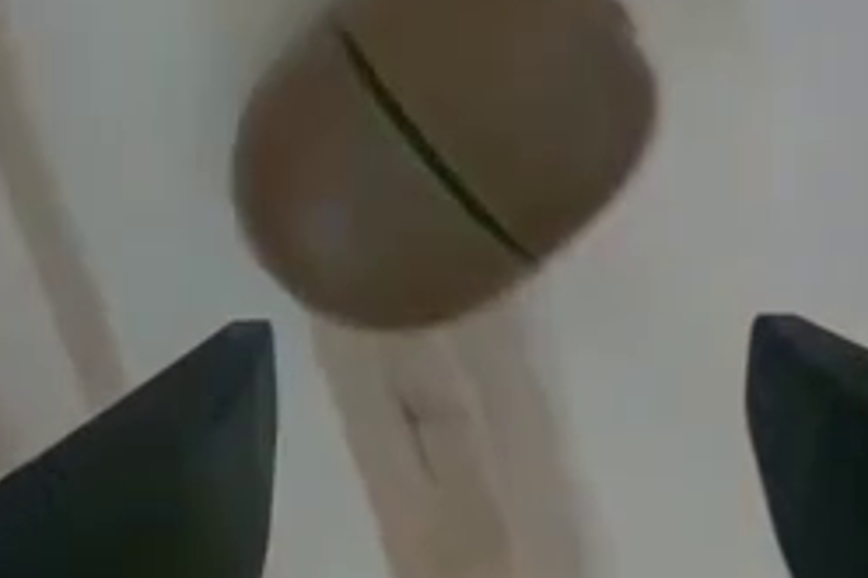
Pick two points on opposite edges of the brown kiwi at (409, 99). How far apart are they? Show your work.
Actual size ~ 4.8 cm
Opposite edges: (323, 13), (558, 249)
Apparent size = sqrt((558 - 323)**2 + (249 - 13)**2) = 333 px
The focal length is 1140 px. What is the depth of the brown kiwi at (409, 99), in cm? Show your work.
Depth = focal length * actual size / apparent size = 1140 * 4.8 / 333 = 16.4 cm
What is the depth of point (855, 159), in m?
0.213
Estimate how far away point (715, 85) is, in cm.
20.5
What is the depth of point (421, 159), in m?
0.154
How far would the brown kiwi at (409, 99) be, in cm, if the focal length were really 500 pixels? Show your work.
Depth = focal length * actual size / apparent size = 500 * 4.8 / 333 = 7.2 cm
